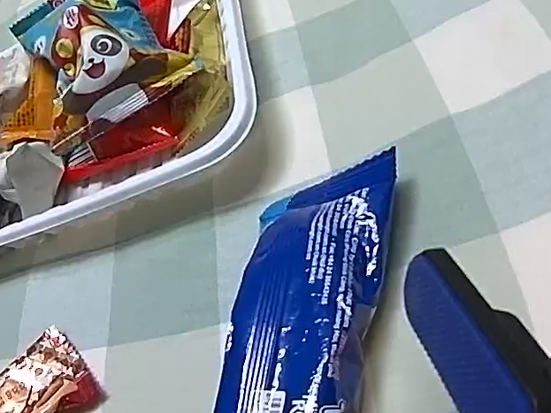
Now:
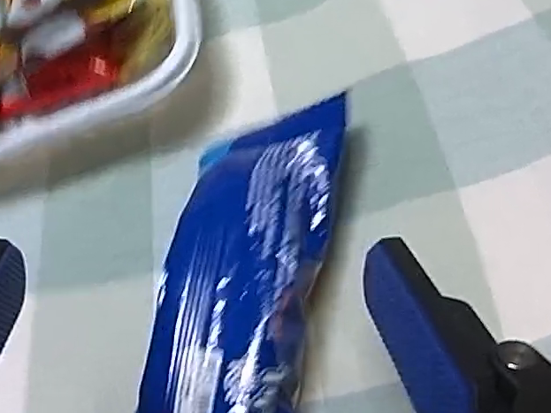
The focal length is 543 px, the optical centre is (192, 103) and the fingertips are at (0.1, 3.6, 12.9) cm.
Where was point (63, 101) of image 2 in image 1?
[127, 165]
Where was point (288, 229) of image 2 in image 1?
[345, 277]
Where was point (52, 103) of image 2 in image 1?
[117, 167]
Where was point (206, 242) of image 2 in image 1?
[269, 293]
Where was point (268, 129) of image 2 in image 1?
[323, 185]
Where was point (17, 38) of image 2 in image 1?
[82, 107]
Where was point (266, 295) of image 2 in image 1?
[325, 339]
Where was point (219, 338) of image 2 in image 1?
[282, 379]
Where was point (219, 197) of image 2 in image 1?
[280, 251]
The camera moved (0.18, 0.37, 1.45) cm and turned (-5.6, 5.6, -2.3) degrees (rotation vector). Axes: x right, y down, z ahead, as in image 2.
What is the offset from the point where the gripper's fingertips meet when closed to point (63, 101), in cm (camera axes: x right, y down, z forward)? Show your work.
In image 1: (127, 165)
Lens distortion: too large to triangulate
Depth by eye ≈ 24.7 cm
Right of the camera = (x - centre x) * depth / focal length = (63 - 192) * 24.7 / 543 = -5.9 cm
Down from the camera = (y - centre y) * depth / focal length = (101 - 103) * 24.7 / 543 = -0.1 cm
Offset = (right, down, depth) - fingertips = (-5.9, -0.1, 24.7) - (0.1, 3.6, 12.9) = (-6.0, -3.7, 11.8) cm
If I closed now, would that point be between the fingertips? no
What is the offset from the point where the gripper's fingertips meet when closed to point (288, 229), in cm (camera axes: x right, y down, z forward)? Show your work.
In image 1: (345, 277)
Lens distortion: too large to triangulate
Depth by eye ≈ 14.2 cm
Right of the camera = (x - centre x) * depth / focal length = (288 - 192) * 14.2 / 543 = 2.5 cm
Down from the camera = (y - centre y) * depth / focal length = (229 - 103) * 14.2 / 543 = 3.3 cm
Offset = (right, down, depth) - fingertips = (2.5, 3.3, 14.2) - (0.1, 3.6, 12.9) = (2.4, -0.3, 1.3) cm
If I closed now, would that point be between the fingertips? maybe
